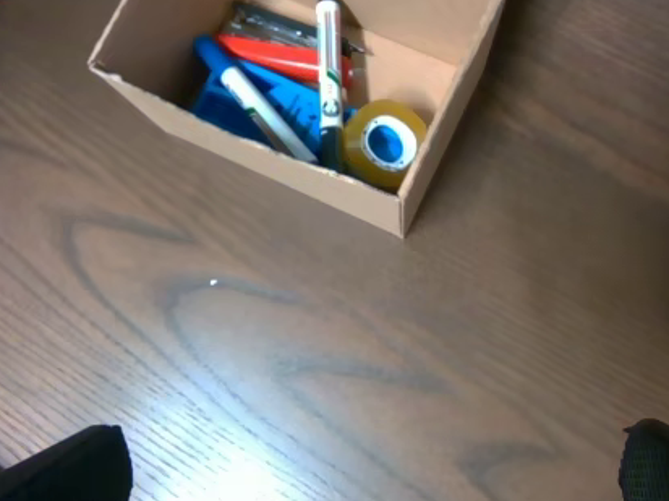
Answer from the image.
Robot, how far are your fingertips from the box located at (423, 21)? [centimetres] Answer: The box located at (423, 21) is 31.9 centimetres away.
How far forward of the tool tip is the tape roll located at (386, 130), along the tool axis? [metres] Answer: Around 0.270 metres to go.
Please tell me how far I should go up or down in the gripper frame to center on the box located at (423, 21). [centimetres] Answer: The gripper should go 7.6 centimetres up.
